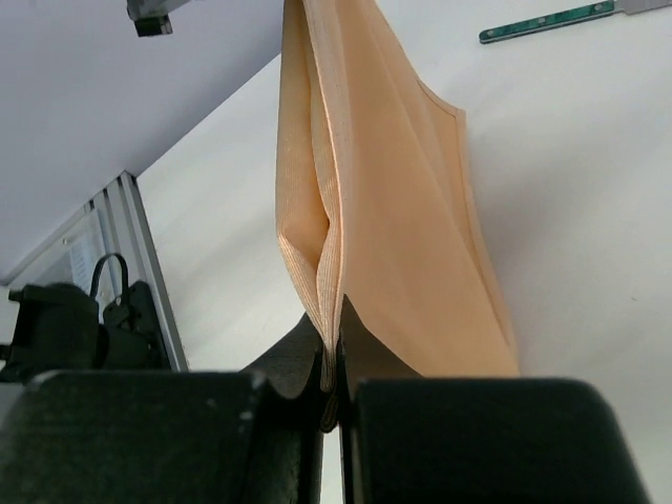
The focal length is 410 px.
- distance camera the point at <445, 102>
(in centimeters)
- approx. 40.8cm
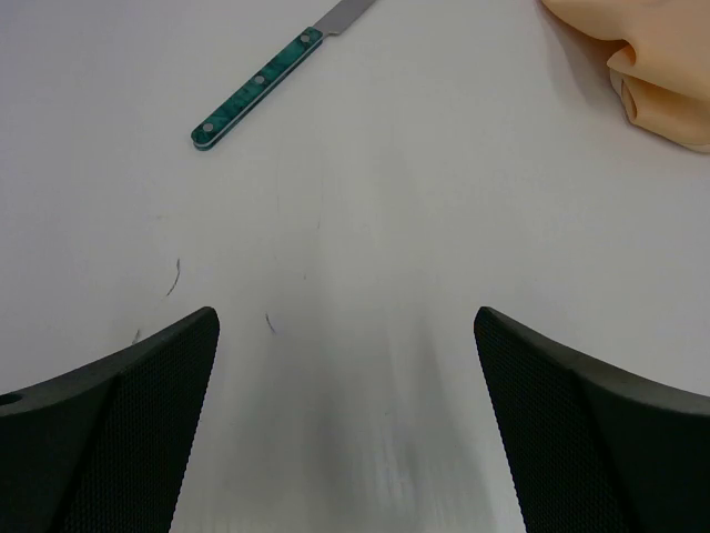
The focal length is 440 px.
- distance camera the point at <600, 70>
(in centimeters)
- approx. 29.2cm
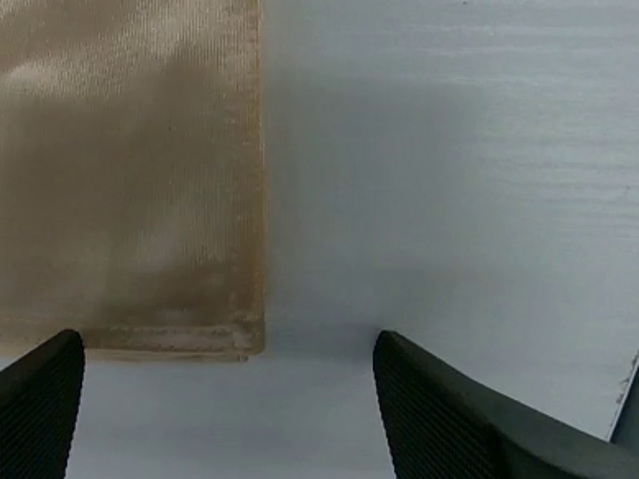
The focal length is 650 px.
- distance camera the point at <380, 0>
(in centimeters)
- approx. 11.9cm
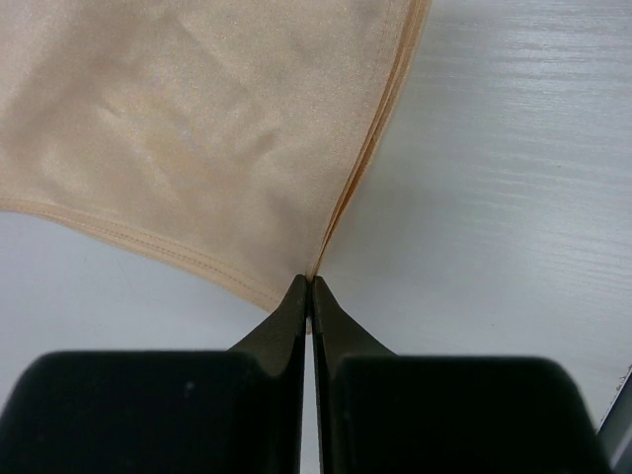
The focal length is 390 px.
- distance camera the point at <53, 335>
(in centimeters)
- approx. 26.2cm
